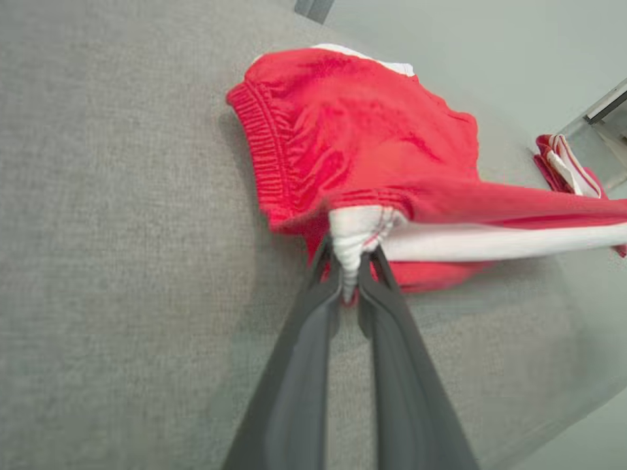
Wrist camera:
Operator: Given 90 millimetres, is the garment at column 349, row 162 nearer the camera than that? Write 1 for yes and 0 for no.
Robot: 0
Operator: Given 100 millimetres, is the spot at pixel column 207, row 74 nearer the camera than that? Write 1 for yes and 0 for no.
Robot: 0
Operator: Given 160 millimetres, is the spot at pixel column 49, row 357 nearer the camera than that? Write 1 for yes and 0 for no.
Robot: 1
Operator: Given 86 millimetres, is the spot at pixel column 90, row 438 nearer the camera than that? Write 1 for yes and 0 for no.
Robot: 0
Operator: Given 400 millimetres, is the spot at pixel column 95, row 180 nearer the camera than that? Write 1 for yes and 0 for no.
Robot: 1
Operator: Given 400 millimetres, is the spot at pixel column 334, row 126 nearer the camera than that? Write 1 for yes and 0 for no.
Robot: 1
